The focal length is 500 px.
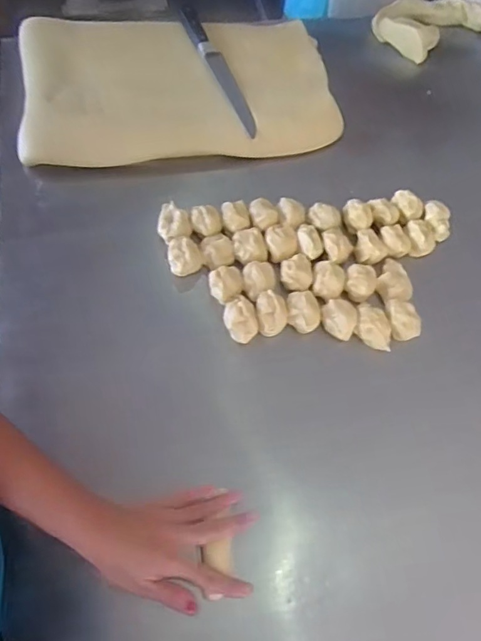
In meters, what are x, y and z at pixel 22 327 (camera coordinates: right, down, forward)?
(-0.292, 0.010, 0.669)

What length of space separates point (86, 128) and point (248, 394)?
53.0cm

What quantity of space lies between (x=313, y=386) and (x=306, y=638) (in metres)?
0.276

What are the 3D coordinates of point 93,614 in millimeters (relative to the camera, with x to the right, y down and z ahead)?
(-153, 305, 519)

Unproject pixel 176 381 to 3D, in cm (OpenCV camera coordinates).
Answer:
(-8.5, 8.1, 66.0)

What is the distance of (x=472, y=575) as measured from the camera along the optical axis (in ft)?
1.732

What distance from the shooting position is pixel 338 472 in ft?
1.945

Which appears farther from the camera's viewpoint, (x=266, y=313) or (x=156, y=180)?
(x=156, y=180)

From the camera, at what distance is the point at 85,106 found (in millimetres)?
827

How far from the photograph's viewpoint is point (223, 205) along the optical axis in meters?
0.739

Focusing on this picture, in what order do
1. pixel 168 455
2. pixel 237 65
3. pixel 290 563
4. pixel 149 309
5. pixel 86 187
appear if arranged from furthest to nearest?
pixel 237 65 → pixel 86 187 → pixel 149 309 → pixel 168 455 → pixel 290 563

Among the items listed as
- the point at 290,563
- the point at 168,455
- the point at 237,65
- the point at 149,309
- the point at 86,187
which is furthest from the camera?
the point at 237,65

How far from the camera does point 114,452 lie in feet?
2.032

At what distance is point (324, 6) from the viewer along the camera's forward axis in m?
1.233

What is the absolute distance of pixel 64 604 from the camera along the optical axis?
0.517 meters

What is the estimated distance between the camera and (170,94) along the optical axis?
2.682 ft

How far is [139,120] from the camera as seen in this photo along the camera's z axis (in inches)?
32.99

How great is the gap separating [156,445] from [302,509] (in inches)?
7.66

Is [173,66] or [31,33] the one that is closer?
[173,66]

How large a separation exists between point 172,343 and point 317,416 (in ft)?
0.704

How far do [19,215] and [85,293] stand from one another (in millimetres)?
192

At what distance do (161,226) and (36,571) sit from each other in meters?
0.456

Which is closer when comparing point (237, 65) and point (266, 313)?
point (266, 313)
